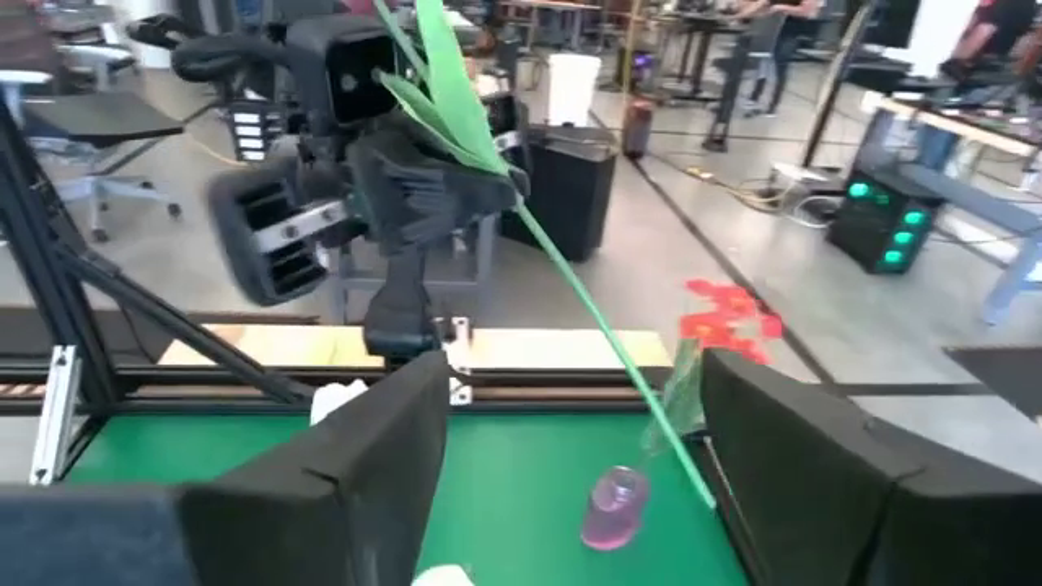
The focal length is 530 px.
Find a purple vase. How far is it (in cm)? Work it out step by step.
Pixel: (612, 513)
Opposite edges: (590, 502), (640, 516)
Apparent size = √((640 − 590)² + (516 − 502)²) = 52 px
Actual size ≈ 5.4 cm
Depth = focal length × actual size ÷ apparent size = 530 × 5.4 ÷ 52 = 55.0 cm
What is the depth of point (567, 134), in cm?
281.2
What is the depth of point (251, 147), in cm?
182.5
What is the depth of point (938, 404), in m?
2.06
